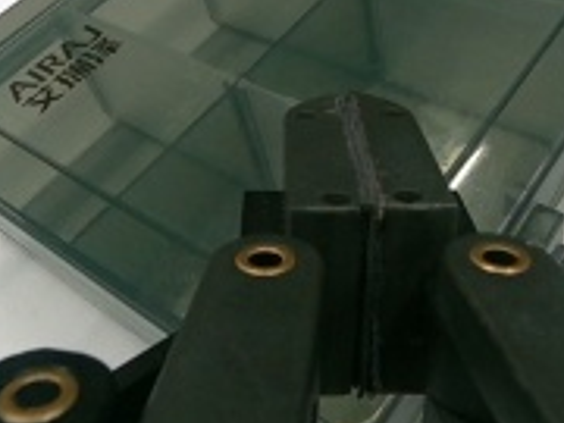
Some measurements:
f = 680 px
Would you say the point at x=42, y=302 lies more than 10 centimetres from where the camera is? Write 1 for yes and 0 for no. 1
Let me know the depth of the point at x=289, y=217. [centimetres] 8.5
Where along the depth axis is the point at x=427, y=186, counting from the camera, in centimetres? 8.7
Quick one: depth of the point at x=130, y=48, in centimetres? 15.4
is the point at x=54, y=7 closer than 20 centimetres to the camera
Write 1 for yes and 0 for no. 1
